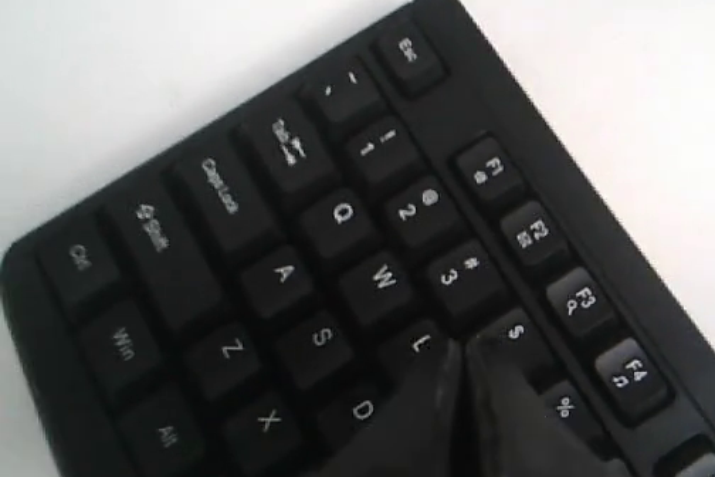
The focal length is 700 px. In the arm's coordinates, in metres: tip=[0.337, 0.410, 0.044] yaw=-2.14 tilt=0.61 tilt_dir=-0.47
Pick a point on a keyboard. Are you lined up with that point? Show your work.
Keyboard: at (219, 318)
Where the gripper would land if lowered vertically: (470, 420)
Gap right in the picture ≈ -0.059 m
Gap up in the picture ≈ 0.023 m
Picture right, in the arm's axes = (cos(yaw), sin(yaw)) = (cos(-2.14), sin(-2.14)) = (-0.539, -0.842)
Picture up, in the arm's axes = (-sin(yaw), cos(yaw)) = (0.842, -0.539)
Move = gap right × picture right + gap up × picture up = -0.059 × (-0.539, -0.842) + 0.023 × (0.842, -0.539) = (0.051, 0.037) m
Target = tip + move = (0.337, 0.410) + (0.051, 0.037) = (0.388, 0.447) m
Distance to move = √(0.051² + 0.037²) = 0.063 m
Lined up (within 0.02 m)? 0.063 ≥ 0.02, so no
